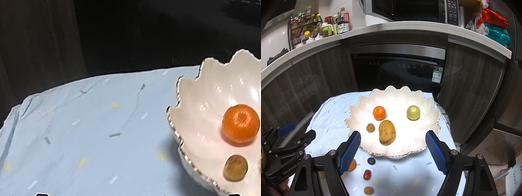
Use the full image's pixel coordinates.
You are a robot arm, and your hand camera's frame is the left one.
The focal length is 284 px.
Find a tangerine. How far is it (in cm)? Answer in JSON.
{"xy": [240, 124], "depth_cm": 31.6}
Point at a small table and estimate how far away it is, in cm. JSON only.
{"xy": [67, 162], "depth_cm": 33.5}
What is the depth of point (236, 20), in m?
0.514
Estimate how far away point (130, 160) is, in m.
0.336
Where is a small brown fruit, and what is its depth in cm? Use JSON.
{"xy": [235, 167], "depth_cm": 28.4}
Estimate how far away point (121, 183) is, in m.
0.311
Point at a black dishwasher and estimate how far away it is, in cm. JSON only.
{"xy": [210, 18], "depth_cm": 53.3}
